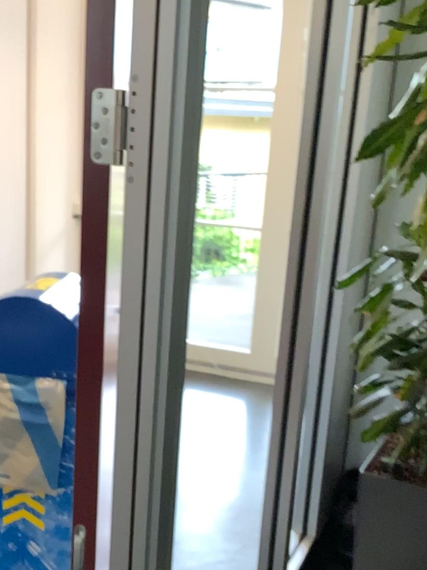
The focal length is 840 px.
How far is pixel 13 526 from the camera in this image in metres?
2.38

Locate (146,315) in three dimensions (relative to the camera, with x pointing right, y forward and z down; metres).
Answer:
(-0.11, 1.42, 0.05)

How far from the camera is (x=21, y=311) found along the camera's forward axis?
2.34 meters

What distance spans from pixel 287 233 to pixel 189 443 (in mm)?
915

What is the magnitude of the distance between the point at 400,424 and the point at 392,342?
20 centimetres

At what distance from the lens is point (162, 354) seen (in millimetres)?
1435

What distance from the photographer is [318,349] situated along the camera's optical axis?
8.35ft

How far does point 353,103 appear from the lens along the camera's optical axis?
282cm

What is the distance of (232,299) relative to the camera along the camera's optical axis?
8.45ft

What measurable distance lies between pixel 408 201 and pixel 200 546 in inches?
54.9

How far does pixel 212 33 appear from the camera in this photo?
4.32m

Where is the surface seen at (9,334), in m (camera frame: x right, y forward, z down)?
(-0.56, 2.30, 0.14)

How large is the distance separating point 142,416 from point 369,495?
86cm

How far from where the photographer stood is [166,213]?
1.38 meters

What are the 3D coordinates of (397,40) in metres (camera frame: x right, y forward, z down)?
(0.44, 2.14, -0.59)

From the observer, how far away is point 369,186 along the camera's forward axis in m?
2.82
